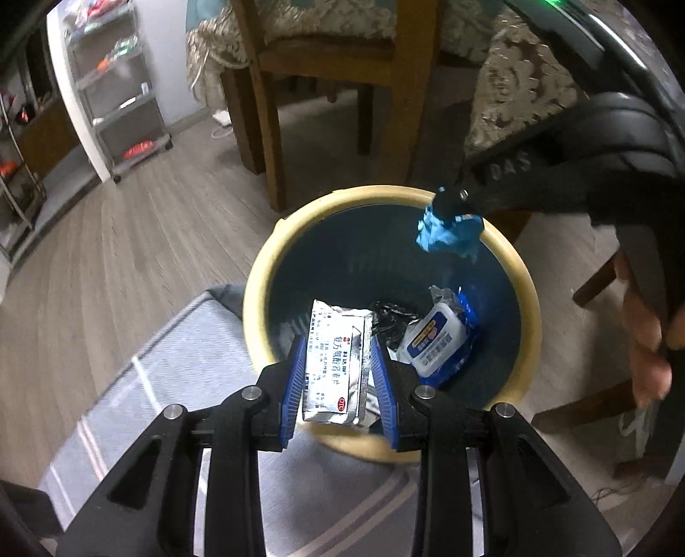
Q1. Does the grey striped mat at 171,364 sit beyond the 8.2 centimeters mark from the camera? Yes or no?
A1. yes

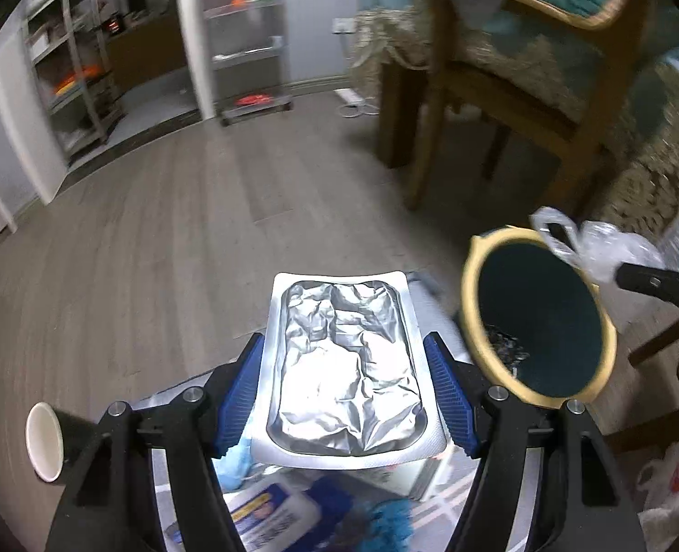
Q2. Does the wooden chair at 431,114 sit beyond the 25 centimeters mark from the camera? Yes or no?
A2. yes

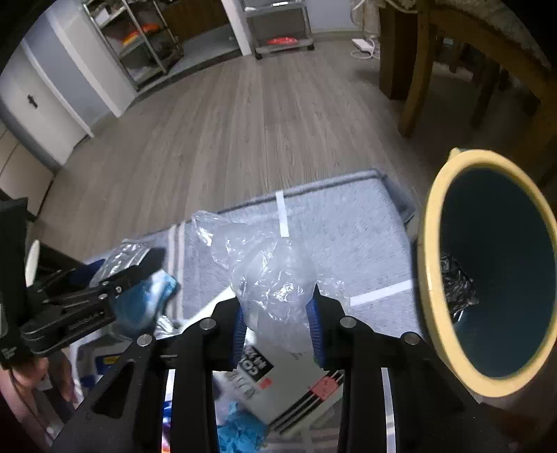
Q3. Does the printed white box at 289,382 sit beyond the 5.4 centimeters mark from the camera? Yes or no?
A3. yes

